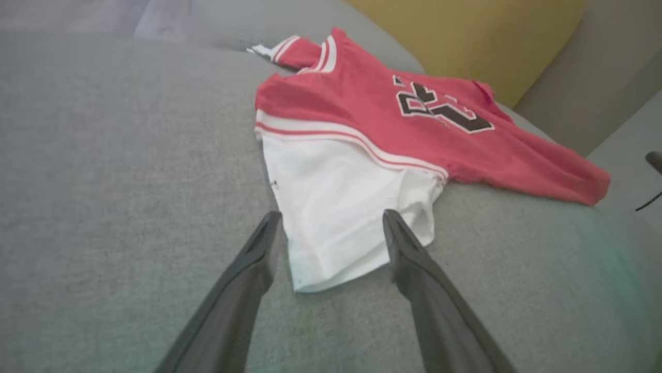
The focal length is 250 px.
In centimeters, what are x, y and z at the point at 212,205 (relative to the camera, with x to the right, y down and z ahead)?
(-6.5, 0.4, 14.0)

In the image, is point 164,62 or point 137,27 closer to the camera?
point 164,62

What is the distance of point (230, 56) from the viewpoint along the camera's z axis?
0.28 meters

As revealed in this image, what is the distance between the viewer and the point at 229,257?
0.13 meters

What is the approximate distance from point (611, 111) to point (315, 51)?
2.825 ft

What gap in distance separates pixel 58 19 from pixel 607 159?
2.12m

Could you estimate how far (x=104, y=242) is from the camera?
4.39 inches

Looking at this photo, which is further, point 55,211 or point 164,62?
point 164,62

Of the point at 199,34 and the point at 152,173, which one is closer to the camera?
the point at 152,173

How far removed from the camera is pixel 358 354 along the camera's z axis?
0.12 meters

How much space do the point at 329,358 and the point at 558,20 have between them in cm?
88.9

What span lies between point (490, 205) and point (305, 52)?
26.2 centimetres

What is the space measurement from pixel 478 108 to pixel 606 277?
234 mm

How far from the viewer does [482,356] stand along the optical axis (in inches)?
2.04

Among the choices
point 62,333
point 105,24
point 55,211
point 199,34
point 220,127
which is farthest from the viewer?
point 105,24

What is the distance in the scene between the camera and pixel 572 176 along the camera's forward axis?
11.40 inches

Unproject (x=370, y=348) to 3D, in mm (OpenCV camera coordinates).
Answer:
(19, 74, 122)

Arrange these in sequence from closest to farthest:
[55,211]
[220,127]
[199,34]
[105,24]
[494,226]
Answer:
1. [55,211]
2. [220,127]
3. [494,226]
4. [199,34]
5. [105,24]

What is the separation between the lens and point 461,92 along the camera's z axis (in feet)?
1.32

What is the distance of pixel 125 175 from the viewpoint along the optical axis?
0.443 feet

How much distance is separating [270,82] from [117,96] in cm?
11.1

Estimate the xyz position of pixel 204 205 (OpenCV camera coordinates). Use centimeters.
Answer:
(-6.9, 0.4, 13.8)

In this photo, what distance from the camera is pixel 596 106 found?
63.3 centimetres
